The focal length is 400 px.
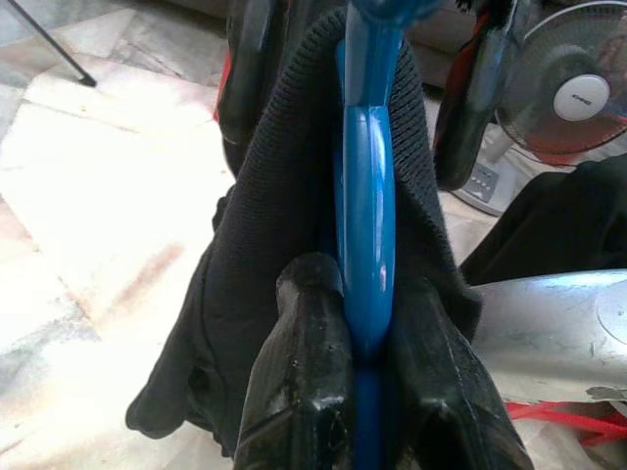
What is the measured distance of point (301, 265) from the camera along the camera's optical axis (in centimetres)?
9.0

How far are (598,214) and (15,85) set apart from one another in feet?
4.271

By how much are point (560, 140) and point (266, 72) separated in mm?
1042

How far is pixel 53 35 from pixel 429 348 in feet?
4.764

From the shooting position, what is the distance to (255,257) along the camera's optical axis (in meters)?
0.129

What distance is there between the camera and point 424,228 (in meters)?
0.104

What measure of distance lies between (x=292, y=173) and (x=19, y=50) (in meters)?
1.344

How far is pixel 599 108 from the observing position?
34.39 inches

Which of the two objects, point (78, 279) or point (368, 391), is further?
point (78, 279)

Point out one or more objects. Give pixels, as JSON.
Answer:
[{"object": "dark knit garment", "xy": [265, 273]}, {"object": "blue hanger", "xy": [367, 273]}]

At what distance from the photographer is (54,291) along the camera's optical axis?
774 mm

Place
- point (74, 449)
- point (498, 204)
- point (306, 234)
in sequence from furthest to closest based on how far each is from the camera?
point (498, 204)
point (74, 449)
point (306, 234)

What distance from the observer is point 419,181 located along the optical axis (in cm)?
10.0

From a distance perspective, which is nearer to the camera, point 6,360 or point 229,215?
point 229,215

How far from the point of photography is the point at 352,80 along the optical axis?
6.8cm

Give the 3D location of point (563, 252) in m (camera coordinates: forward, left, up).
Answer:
(0.583, -0.366, -0.029)

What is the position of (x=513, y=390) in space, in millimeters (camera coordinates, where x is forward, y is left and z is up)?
(316, -158, -127)

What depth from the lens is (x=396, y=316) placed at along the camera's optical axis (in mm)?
71
